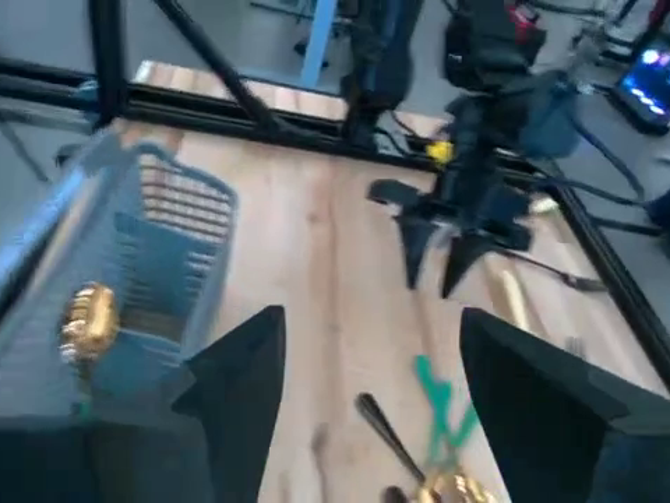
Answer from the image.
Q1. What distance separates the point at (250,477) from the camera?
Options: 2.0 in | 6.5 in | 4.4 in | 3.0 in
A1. 3.0 in

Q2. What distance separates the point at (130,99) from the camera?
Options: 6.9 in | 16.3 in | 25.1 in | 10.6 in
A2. 25.1 in

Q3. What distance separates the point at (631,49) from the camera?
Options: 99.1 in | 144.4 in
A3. 144.4 in

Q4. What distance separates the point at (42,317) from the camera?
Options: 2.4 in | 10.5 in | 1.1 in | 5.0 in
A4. 10.5 in

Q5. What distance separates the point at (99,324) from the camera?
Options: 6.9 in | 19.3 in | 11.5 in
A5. 11.5 in

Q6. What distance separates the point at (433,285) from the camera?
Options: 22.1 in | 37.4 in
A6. 22.1 in

